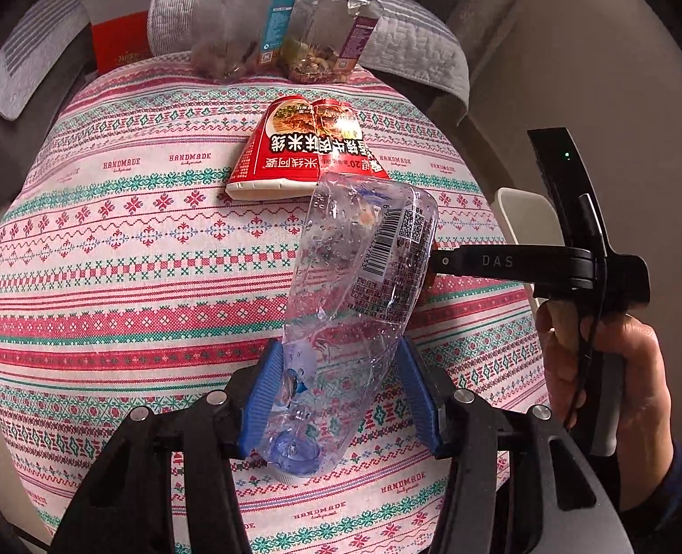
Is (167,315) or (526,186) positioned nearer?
(167,315)

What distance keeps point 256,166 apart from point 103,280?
5.94 inches

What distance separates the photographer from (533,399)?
24.5cm

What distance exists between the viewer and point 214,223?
197 mm

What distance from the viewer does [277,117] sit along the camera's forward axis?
0.191 metres

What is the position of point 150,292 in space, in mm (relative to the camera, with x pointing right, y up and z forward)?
(-140, -11, 166)

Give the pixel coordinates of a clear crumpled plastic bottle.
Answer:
(354, 303)

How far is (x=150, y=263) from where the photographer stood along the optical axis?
6.69 inches

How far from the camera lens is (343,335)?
0.326ft

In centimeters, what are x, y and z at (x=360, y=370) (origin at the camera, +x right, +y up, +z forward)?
(0.8, -3.7, 10.3)

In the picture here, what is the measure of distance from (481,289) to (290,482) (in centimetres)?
25.6

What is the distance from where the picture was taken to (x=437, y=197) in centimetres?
28.7

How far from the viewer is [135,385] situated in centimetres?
14.0

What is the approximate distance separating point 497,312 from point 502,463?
0.569ft

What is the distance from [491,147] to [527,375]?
77.6 centimetres

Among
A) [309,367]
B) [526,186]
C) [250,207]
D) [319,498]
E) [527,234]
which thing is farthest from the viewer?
[526,186]

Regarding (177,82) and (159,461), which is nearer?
(159,461)

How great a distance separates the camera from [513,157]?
68.1cm
